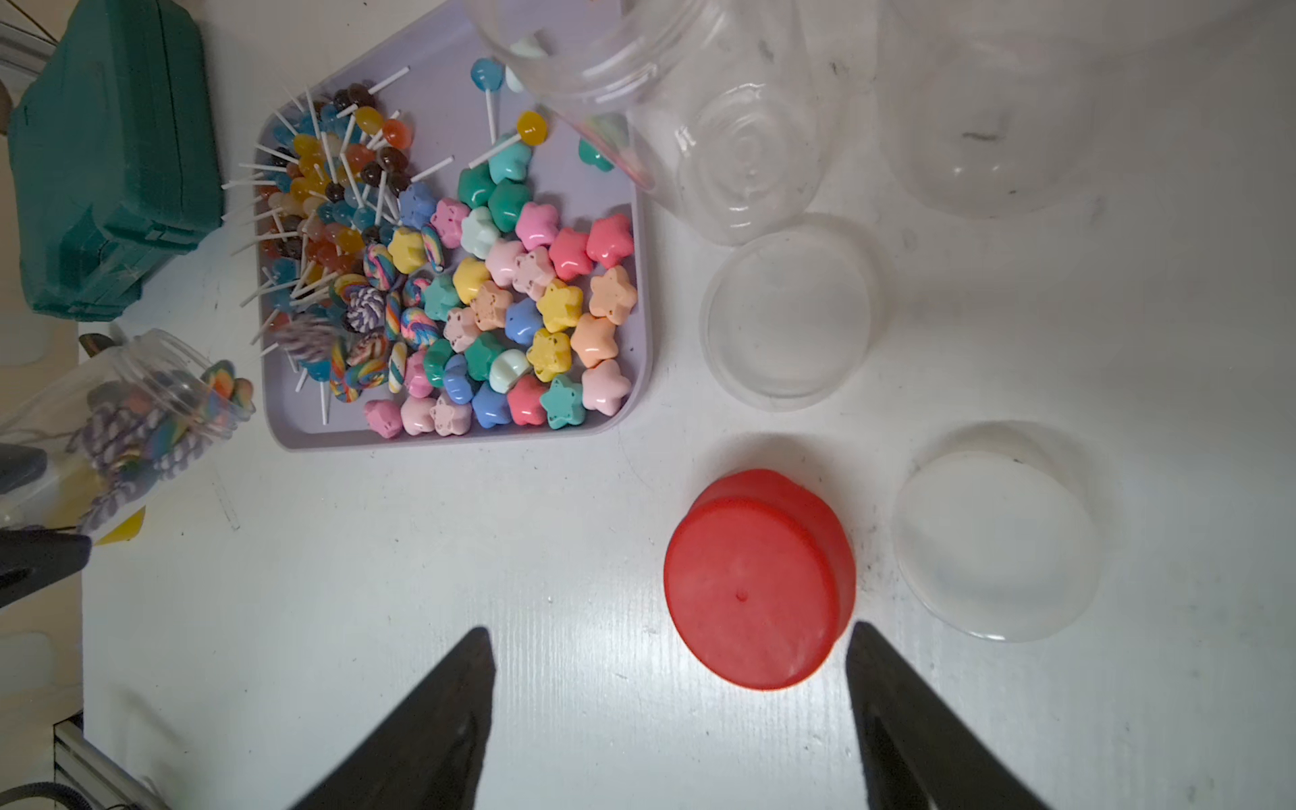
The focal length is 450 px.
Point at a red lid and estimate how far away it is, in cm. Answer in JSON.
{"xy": [751, 589], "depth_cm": 16.0}
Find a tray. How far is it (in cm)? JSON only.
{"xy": [448, 113], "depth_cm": 26.0}
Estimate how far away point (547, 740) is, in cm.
23.5
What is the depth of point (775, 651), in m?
0.157
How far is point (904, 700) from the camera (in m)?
0.075
